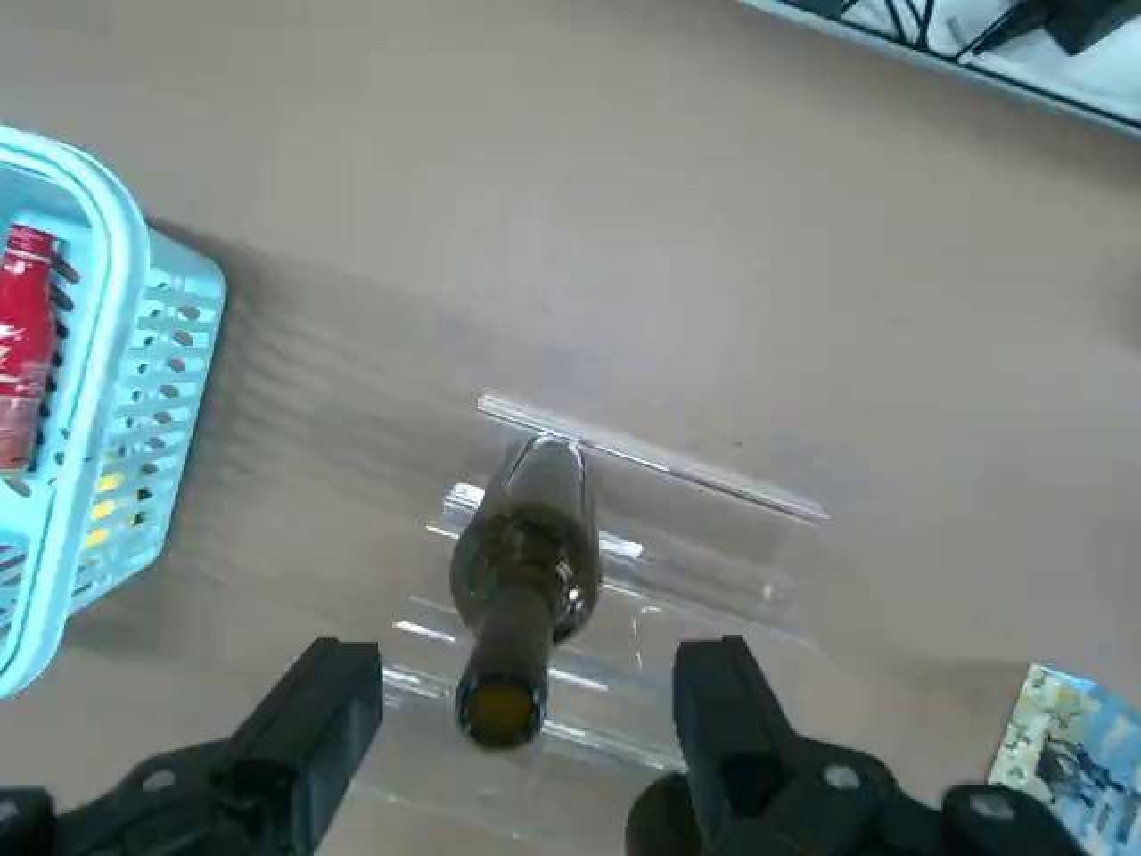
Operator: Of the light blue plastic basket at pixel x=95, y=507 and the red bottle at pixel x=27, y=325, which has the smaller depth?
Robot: Between the red bottle at pixel x=27, y=325 and the light blue plastic basket at pixel x=95, y=507, the nearer to the camera turns out to be the light blue plastic basket.
